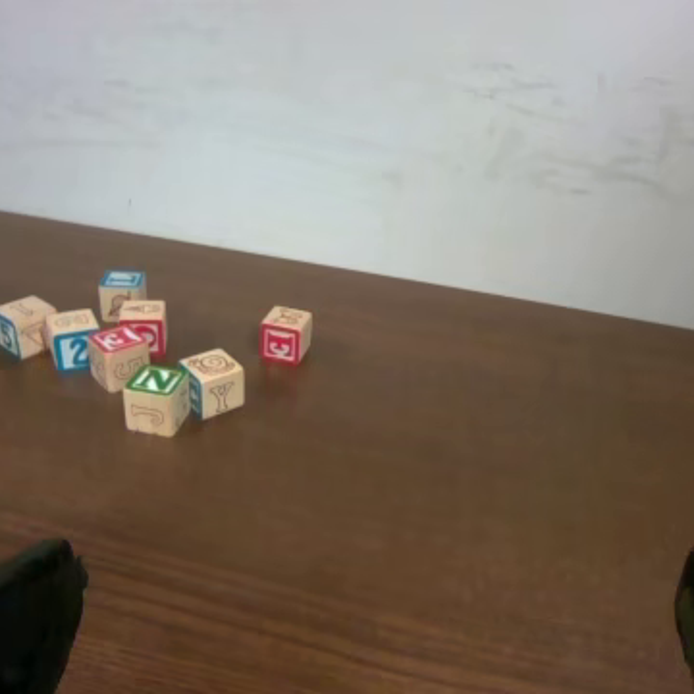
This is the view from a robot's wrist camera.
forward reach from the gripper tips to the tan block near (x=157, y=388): 25.5 centimeters
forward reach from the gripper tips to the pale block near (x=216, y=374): 27.5 centimeters
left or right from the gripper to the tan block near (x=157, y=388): left
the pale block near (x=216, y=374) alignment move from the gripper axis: 10.1 centimeters to the left and 10.8 centimeters down
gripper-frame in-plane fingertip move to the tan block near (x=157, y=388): 13.2 centimeters to the left and 10.7 centimeters down
